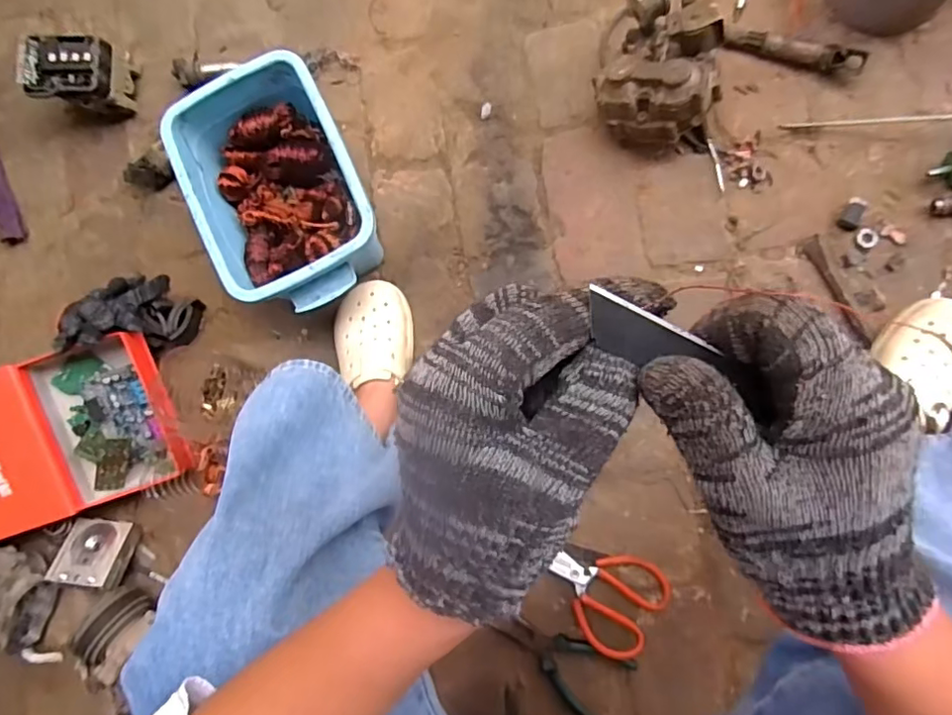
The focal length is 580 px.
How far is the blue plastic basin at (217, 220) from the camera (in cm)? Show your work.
Edges: (224, 73), (324, 307)
Actual span ≈ 32.7 cm
Span in the image = √((324 - 224)² + (307 - 73)²) = 254 px
Distance from the camera = focal length × actual span / span in the image = 580 × 32.7 / 254 = 74.7 cm
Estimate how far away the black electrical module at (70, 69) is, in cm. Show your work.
Edges: (16, 64), (139, 76)
Actual span ≈ 17.8 cm
Span in the image = √((139 - 16)² + (76 - 64)²) = 124 px
Distance from the camera = focal length × actual span / span in the image = 580 × 17.8 / 124 = 83.3 cm
